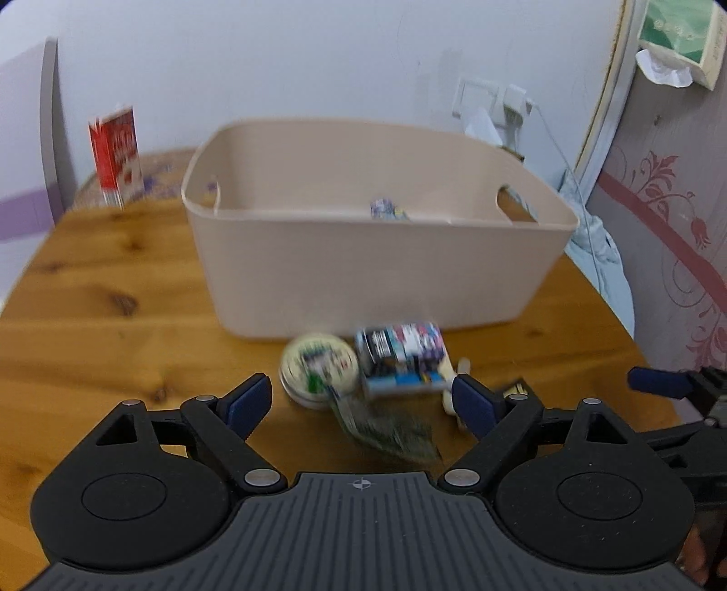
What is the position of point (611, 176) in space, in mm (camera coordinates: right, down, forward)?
(604, -293, 619)

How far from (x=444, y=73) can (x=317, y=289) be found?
21.54 inches

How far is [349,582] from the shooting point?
3.6cm

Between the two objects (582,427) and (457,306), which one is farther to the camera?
(457,306)

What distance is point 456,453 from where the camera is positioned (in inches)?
8.00

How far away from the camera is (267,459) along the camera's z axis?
18.6 cm

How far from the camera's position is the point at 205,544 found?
4.0cm

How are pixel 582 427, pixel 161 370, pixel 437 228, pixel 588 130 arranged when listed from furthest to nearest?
pixel 588 130
pixel 161 370
pixel 437 228
pixel 582 427

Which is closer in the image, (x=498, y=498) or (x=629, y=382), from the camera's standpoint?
(x=498, y=498)

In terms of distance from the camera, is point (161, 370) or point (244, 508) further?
point (161, 370)

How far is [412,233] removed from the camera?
0.179 metres

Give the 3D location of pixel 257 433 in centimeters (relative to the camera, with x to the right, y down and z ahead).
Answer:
(-6.7, 8.7, 19.7)

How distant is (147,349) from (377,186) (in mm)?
289

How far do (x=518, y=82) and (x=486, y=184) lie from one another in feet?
1.327

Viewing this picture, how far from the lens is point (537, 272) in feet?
0.781

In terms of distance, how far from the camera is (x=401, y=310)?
0.234 m

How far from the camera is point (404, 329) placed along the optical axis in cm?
21.7

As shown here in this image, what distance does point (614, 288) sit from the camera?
52.7 cm

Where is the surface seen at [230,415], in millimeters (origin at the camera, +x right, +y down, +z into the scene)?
(-43, 39, 101)

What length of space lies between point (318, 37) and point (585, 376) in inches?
23.89

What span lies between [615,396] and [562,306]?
0.396 feet

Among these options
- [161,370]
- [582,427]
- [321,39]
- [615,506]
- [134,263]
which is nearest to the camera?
[615,506]

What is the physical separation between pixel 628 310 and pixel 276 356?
65.7 cm
